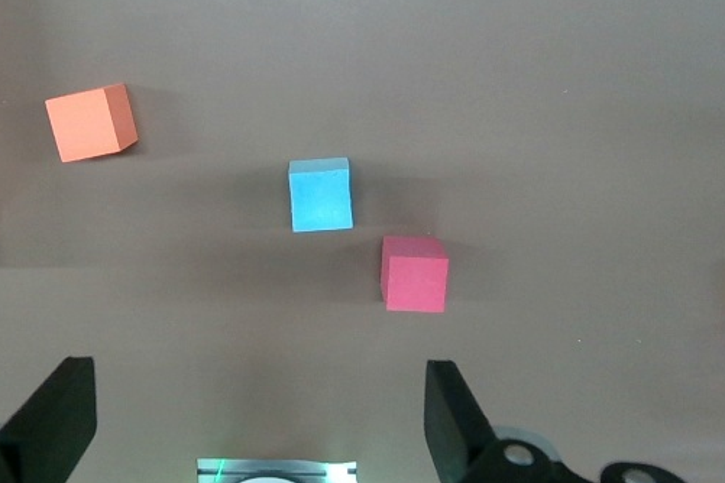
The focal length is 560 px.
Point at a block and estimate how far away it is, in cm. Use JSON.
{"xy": [93, 122], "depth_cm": 53.0}
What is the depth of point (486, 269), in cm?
61.8
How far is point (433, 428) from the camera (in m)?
0.14
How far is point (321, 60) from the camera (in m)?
0.57
